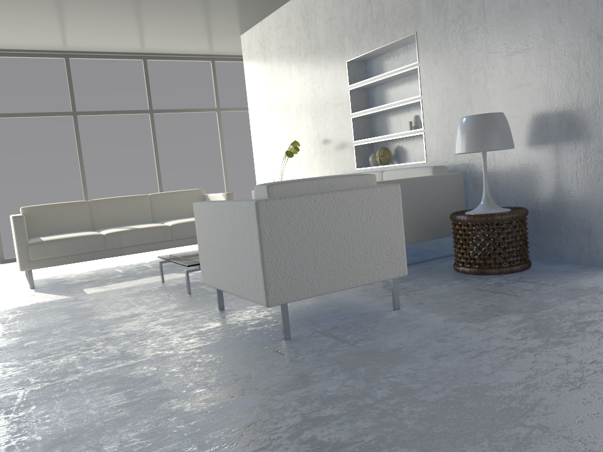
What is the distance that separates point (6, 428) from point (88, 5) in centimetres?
459

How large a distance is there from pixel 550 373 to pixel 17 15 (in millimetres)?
5599

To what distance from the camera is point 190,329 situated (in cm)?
256

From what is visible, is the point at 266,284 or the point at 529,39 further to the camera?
the point at 529,39

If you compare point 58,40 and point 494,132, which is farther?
point 58,40

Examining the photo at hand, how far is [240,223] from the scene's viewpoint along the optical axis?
7.53 ft

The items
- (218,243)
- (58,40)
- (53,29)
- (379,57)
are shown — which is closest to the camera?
(218,243)

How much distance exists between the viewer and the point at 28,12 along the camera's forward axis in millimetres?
5167

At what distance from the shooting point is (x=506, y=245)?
3056 mm

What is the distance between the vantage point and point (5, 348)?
2.56 meters

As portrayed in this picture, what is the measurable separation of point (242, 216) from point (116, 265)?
3.33 meters

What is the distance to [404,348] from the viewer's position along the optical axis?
6.51 feet

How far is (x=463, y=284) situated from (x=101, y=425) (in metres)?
2.01

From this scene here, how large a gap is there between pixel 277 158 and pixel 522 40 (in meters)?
3.43

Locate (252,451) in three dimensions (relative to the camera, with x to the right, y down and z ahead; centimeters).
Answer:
(-12, 56, 134)

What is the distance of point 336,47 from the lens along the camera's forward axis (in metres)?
4.96

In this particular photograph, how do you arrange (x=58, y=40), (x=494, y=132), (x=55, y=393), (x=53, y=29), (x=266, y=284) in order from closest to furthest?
(x=55, y=393), (x=266, y=284), (x=494, y=132), (x=53, y=29), (x=58, y=40)

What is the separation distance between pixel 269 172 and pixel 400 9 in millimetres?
2812

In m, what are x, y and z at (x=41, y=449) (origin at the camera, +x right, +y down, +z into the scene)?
(-0.71, 0.61, 1.46)

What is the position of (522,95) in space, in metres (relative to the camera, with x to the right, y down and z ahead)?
(1.37, -0.81, 3.32)

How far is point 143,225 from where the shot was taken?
487 centimetres

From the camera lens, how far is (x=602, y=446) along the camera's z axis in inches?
47.1

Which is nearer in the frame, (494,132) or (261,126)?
(494,132)
